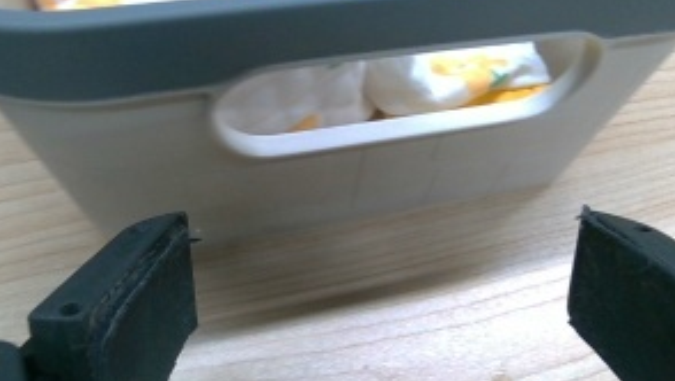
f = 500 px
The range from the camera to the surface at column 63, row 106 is 0.088 meters.
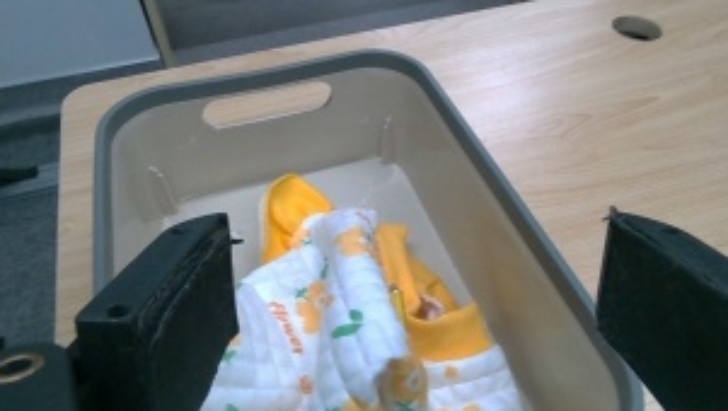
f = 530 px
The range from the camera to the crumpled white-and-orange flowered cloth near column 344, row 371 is 0.193 meters.
